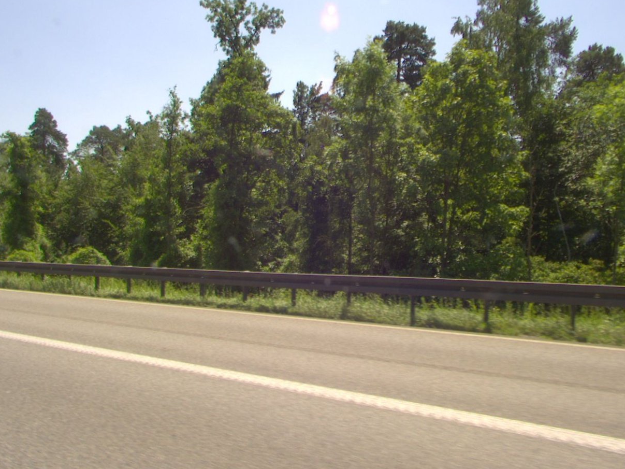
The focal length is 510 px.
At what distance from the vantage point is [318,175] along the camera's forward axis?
26611mm

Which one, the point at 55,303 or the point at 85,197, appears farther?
the point at 85,197

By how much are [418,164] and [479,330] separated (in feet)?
37.9

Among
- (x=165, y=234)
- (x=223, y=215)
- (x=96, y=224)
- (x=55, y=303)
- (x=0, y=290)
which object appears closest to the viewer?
(x=55, y=303)

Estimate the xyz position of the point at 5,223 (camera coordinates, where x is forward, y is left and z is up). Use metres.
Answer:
(36.51, 22.07, 0.80)

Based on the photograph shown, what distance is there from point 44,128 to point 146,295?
66.8m

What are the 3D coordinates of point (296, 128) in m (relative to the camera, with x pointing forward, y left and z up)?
(25.52, 0.82, 5.10)

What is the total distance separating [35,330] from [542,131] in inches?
1123

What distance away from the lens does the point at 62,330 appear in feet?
26.7

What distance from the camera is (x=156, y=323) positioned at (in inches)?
348

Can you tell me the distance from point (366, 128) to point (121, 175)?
30652 millimetres

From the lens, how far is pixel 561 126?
28.3 metres

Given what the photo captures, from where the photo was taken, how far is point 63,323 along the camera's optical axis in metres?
8.92

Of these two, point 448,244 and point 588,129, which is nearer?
point 448,244

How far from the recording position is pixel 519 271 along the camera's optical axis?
67.2 feet

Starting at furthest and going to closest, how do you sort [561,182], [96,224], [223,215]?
[96,224]
[561,182]
[223,215]

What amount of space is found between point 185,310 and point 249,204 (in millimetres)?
14347

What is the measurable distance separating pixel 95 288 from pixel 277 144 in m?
13.1

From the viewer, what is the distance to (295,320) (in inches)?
365

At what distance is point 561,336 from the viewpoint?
7.99 metres

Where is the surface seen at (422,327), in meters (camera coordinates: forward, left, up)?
(8.67, -1.87, -1.52)

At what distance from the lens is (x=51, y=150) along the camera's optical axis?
222ft
